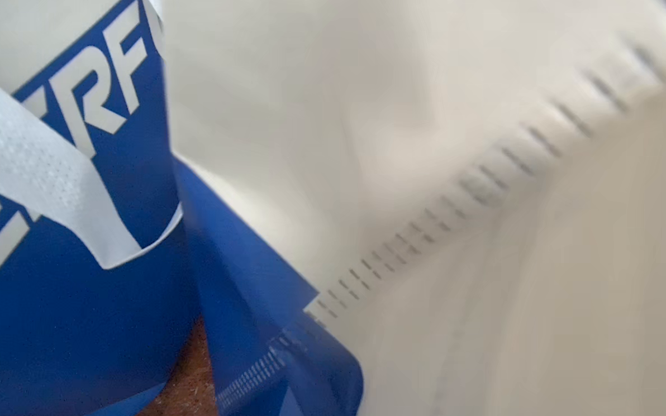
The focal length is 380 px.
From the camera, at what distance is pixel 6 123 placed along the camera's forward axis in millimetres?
103

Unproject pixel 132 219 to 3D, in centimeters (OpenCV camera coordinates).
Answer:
(-8.9, 0.6, 17.5)

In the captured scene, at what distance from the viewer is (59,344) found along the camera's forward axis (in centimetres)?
15.3

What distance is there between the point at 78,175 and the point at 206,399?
0.18 m

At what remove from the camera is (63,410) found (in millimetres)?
169

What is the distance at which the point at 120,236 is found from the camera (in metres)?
0.14

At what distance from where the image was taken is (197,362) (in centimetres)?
26.0

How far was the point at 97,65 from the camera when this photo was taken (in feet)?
0.51

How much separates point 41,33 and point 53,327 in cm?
9.8

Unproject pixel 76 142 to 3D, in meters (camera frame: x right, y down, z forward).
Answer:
(-0.094, -0.021, 0.149)

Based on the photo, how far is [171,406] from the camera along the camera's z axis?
0.24 metres

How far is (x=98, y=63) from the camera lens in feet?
0.51

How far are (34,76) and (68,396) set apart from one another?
126mm

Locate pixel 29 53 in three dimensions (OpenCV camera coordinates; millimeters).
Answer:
(-95, -45, 132)

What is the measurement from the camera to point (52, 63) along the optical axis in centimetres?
13.9

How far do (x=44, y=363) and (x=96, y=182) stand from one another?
3.08 inches
